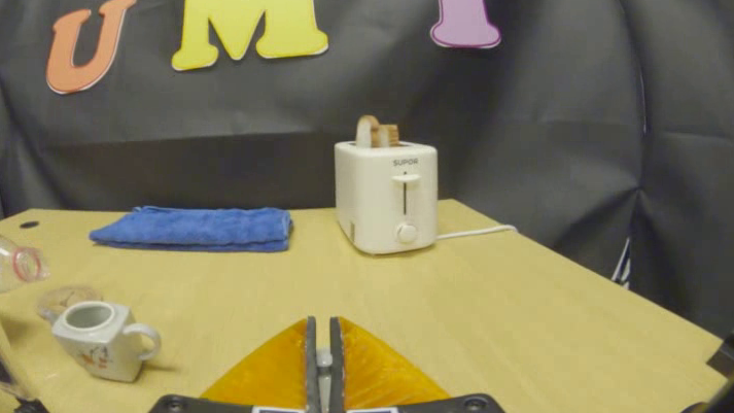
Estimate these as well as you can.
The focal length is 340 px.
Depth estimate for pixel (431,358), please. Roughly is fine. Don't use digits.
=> Two hundred fifty-four millimetres
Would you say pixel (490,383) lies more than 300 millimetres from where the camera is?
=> No
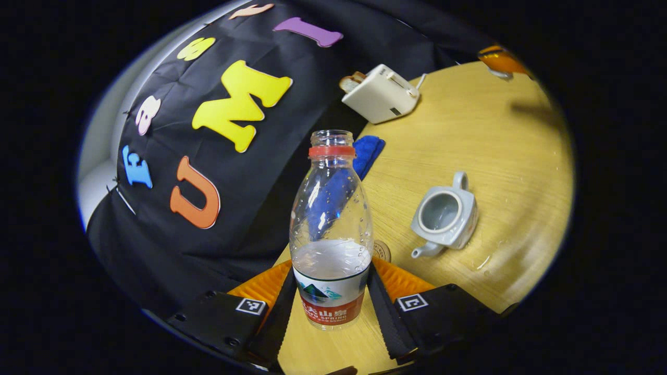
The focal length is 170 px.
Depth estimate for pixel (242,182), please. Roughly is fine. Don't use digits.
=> Five hundred nineteen millimetres
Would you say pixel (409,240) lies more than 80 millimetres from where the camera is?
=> Yes
